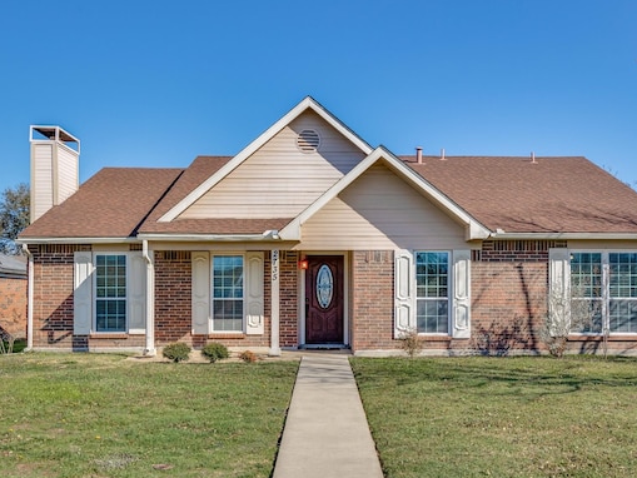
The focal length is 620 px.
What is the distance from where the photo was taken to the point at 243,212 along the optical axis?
49.9ft

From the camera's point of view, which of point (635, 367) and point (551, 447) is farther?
point (635, 367)

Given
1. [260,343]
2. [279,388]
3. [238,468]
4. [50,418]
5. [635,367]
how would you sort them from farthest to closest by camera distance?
[260,343], [635,367], [279,388], [50,418], [238,468]

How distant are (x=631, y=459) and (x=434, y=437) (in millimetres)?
2029

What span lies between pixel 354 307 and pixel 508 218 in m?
4.39

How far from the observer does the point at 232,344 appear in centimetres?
1514

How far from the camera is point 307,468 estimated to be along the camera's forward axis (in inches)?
238

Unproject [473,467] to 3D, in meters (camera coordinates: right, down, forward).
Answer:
(1.49, 2.19, 5.88)

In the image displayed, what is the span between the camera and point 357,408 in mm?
8817

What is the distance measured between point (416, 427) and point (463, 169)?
39.9 ft

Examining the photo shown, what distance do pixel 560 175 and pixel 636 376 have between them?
780cm

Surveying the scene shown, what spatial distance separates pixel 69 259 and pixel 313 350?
641cm

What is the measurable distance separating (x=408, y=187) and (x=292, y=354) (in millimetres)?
4732

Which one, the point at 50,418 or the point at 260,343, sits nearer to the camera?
the point at 50,418

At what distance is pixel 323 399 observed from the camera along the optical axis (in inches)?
369

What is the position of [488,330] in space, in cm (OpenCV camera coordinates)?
(400, 216, 1444)

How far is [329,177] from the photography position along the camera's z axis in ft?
50.4

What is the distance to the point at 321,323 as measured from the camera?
15781 mm

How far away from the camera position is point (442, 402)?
891 centimetres

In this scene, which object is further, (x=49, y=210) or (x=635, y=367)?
(x=49, y=210)

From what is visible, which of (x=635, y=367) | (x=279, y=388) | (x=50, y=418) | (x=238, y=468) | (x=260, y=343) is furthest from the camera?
(x=260, y=343)

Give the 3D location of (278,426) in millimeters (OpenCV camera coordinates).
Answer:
(-496, 2328, 7761)

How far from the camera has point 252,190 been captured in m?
15.3
